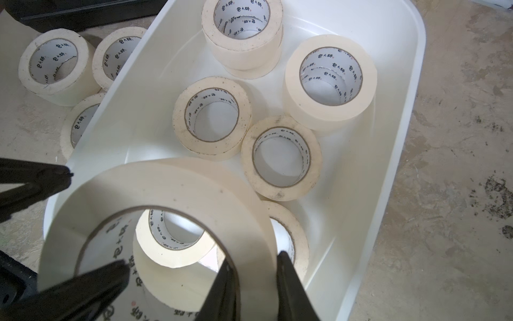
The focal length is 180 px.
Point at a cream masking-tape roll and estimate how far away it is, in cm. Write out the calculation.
Pixel: (115, 49)
Opposite edges: (95, 79), (129, 26)
Span in the image = √((129 − 95)² + (79 − 26)²) = 63 px
True span ≈ 10.0 cm
Distance = focal length × true span / span in the image = 180 × 10.0 / 63 = 28.6 cm
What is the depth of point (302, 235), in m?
0.226
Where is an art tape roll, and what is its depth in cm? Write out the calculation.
Pixel: (43, 68)
Opposite edges: (51, 30), (62, 105)
Span in the image = √((62 − 51)² + (105 − 30)²) = 76 px
True span ≈ 12.2 cm
Distance = focal length × true span / span in the image = 180 × 12.2 / 76 = 28.9 cm
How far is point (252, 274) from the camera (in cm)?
7.7
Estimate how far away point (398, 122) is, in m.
0.201
